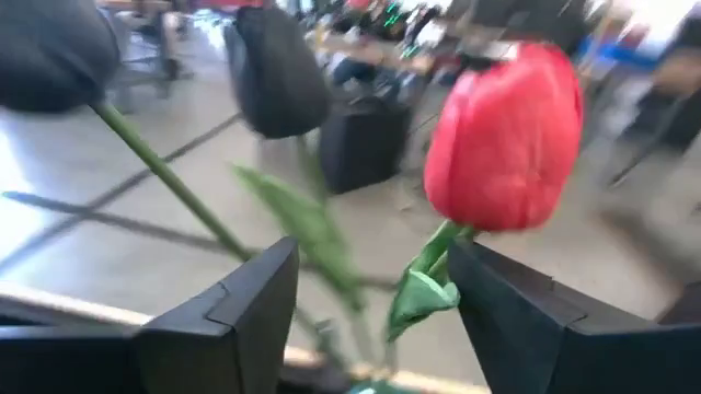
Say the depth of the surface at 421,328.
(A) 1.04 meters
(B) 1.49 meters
B
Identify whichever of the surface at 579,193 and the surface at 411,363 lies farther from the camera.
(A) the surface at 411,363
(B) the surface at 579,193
B
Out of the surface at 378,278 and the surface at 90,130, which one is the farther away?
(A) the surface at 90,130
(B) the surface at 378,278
A
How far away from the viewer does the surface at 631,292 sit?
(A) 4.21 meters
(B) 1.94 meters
B
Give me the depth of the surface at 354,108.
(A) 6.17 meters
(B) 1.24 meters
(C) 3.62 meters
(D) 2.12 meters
D
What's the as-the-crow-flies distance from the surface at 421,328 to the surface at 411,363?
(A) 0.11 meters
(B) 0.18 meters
B
